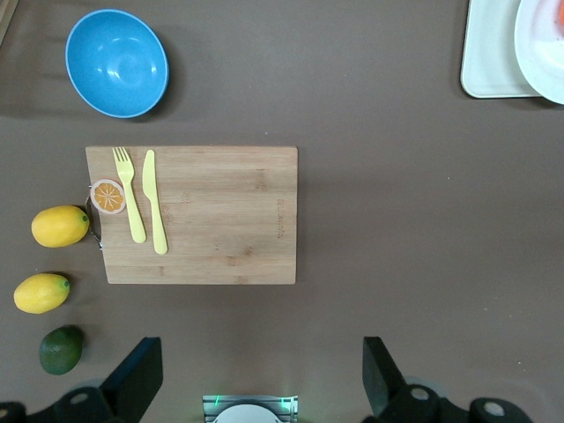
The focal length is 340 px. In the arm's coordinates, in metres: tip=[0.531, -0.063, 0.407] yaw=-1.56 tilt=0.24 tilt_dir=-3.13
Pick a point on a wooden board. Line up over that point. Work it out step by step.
Wooden board: at (227, 198)
Going straight down, the gripper lands at: (277, 172)
Gap right in the image ≈ -0.081 m
Gap up in the image ≈ -0.041 m
Image right, in the arm's axes = (cos(yaw), sin(yaw)) = (cos(-1.56), sin(-1.56)) = (0.011, -1.000)
Image up, in the arm's axes = (-sin(yaw), cos(yaw)) = (1.000, 0.011)
Move = gap right * image right + gap up * image up = -0.081 * (0.011, -1.000) + (-0.041) * (1.000, 0.011) = (-0.042, 0.081) m
New position = tip + move = (0.531, -0.063) + (-0.042, 0.081) = (0.489, 0.018) m
Length of the move = sqrt((-0.042)^2 + 0.081^2) = 0.091 m
Already lined up (within 0.02 m)? 0.091 >= 0.02, so no
